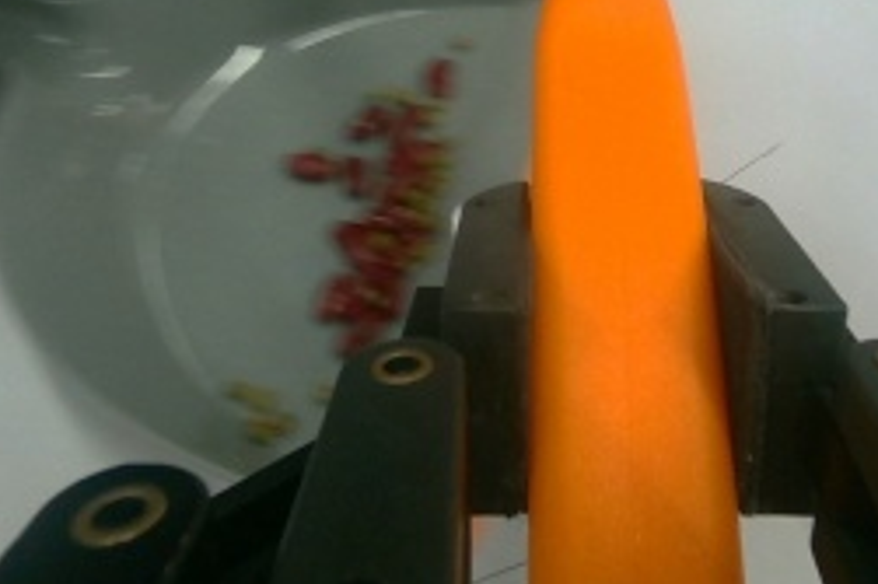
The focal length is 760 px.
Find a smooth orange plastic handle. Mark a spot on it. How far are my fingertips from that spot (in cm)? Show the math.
Where the fingertips would meet: pixel (601, 246), depth ~ 11.2 cm
Smooth orange plastic handle: pixel (631, 501), depth ~ 7.5 cm
Forward = object depth - fingertip depth = 7.5 - 11.2 = -3.7 cm
Right of the fingertips ~ 0.0 cm
Down from the fingertips ~ 2.3 cm
Straight-line distance = sqrt(forward**2 + right**2 + down**2) = sqrt((-3.7)**2 + 0.0**2 + 2.3**2) = 4.4 cm
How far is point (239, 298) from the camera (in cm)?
20.8
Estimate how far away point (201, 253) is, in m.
0.216
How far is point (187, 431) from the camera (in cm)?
18.9
